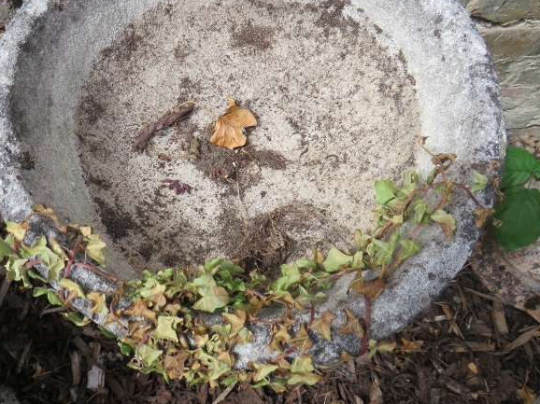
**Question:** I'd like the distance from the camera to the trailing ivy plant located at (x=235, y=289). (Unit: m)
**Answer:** Close to 0.472 m.

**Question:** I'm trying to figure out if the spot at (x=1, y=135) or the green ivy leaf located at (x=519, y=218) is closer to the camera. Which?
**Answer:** It looks like the spot at (x=1, y=135) is nearer.

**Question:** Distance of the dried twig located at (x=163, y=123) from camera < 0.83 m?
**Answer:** Yes

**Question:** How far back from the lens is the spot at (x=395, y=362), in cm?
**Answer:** It's roughly 74.7 cm from the lens.

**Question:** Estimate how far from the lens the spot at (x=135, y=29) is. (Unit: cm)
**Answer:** Roughly 55.5 cm.

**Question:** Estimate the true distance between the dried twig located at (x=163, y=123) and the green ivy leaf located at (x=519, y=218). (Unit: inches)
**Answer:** Looks like 15.8 in.

